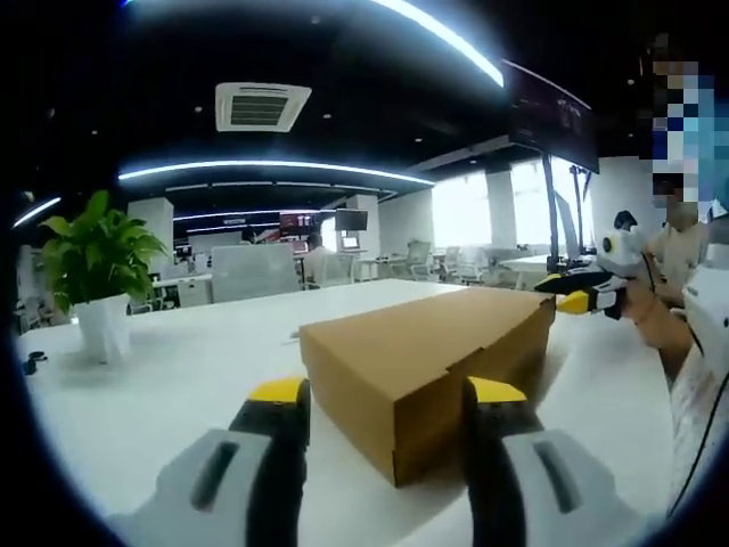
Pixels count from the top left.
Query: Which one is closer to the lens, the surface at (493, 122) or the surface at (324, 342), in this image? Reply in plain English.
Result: It's the surface at (324, 342).
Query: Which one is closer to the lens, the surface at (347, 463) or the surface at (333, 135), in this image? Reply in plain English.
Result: It's the surface at (347, 463).
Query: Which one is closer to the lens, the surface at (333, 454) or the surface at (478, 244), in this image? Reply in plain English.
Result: It's the surface at (333, 454).
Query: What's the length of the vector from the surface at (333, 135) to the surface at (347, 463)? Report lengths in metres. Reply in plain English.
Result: About 3.69 meters, straight-line.
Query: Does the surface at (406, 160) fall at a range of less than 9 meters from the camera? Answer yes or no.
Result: yes
